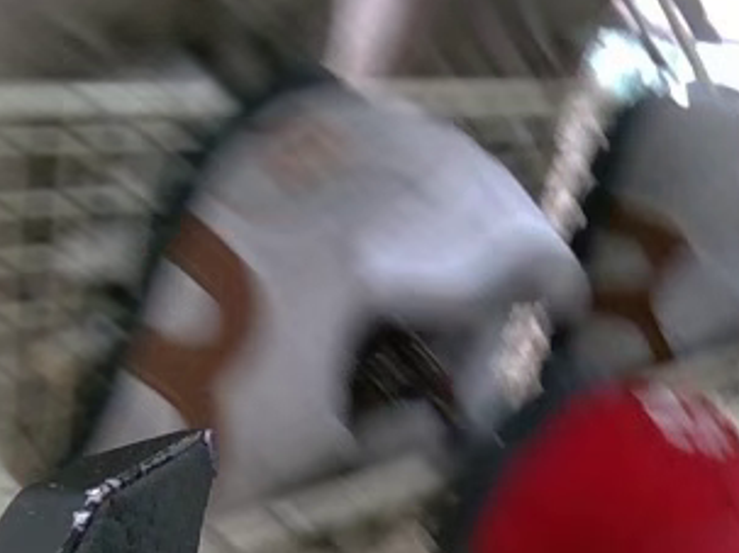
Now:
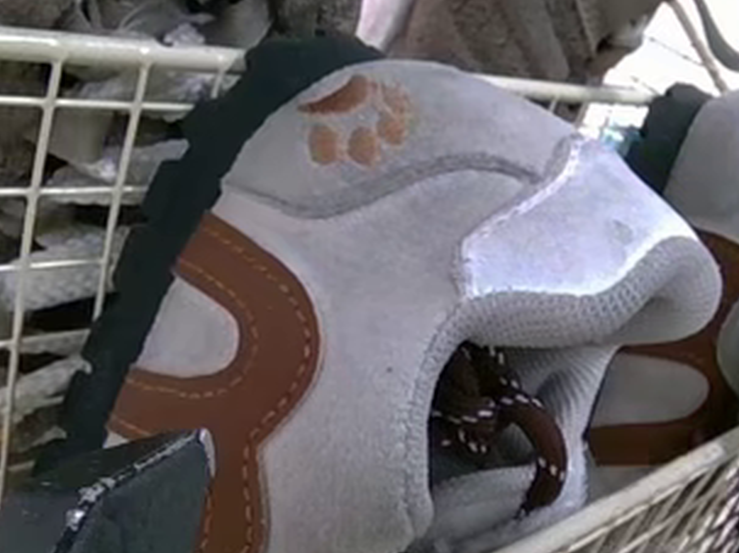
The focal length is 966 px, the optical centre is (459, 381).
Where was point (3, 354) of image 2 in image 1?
[68, 322]
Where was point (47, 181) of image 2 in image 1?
[87, 196]
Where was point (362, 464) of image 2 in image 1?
[295, 403]
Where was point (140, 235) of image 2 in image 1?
[148, 233]
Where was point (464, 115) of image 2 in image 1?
[382, 140]
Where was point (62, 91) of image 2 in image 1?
[89, 128]
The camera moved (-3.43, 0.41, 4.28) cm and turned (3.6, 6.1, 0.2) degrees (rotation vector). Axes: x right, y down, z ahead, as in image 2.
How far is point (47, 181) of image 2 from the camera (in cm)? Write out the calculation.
In image 1: (87, 196)
Lens distortion: small
Without the rotation = (87, 196) rotated by (-3.6, -6.1, -0.2) degrees = (-33, 252)
Shift in x = -33 − 47 = -80 px
Pixels from centre = -33 − 459 = -492 px
Depth = (focal length × move right − pixels from centre × move ahead) / shift = (966 × (-3.43) − (-492) × 4.28) / (-80) = (-3313.38 − (-2105.76)) / (-80) = -1207.62 / (-80) = 15.1 cm
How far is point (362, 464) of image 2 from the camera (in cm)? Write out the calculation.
In image 1: (295, 403)
Lens distortion: small
Without the rotation = (295, 403) rotated by (-3.6, -6.1, -0.2) degrees = (186, 466)
Shift in x = 186 − 362 = -176 px
Pixels from centre = 186 − 459 = -273 px
Depth = (focal length × move right − pixels from centre × move ahead) / shift = (966 × (-3.43) − (-273) × 4.28) / (-176) = (-3313.38 − (-1168.44)) / (-176) = -2144.94 / (-176) = 12.2 cm
